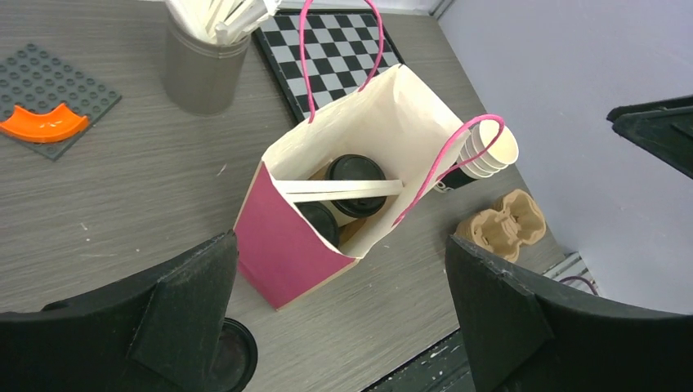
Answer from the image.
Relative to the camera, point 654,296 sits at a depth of 72.1 cm.
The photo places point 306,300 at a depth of 51.7 cm.
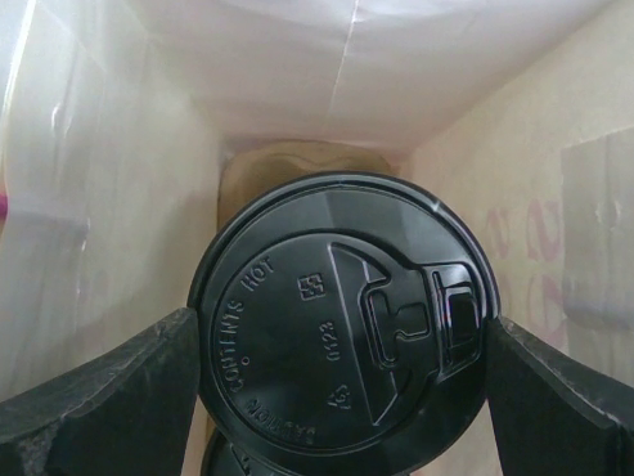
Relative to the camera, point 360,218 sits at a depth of 14.5 cm.
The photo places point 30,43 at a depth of 12.4 cm.
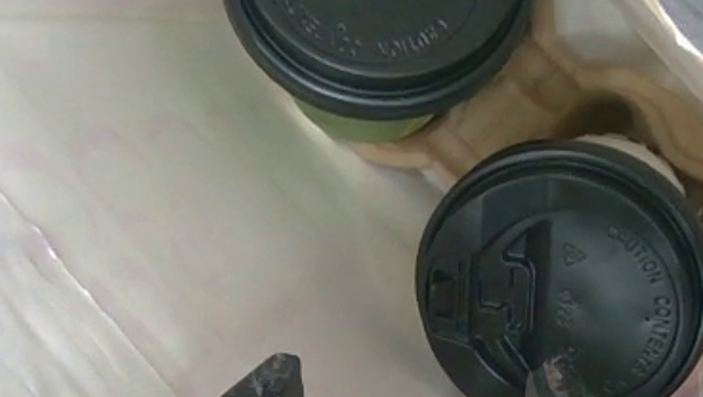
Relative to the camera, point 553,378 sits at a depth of 13.1 cm.
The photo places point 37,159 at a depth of 18.6 cm.
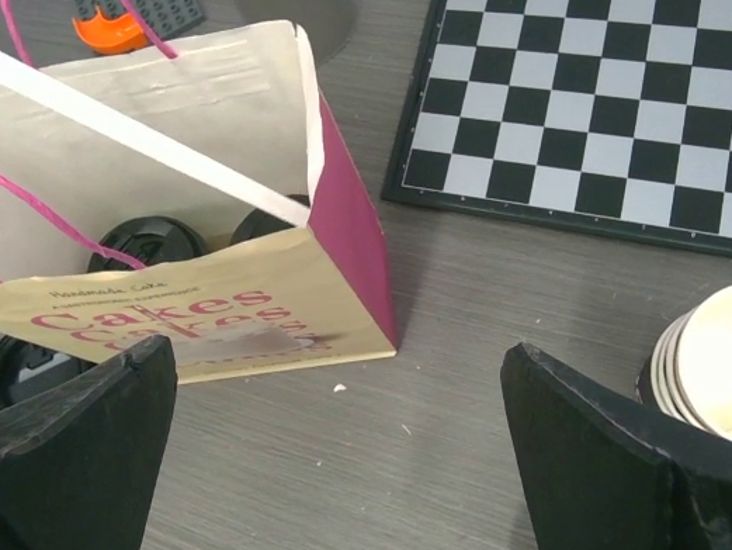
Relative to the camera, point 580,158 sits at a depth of 50.4 cm.
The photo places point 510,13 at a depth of 55.3 cm.
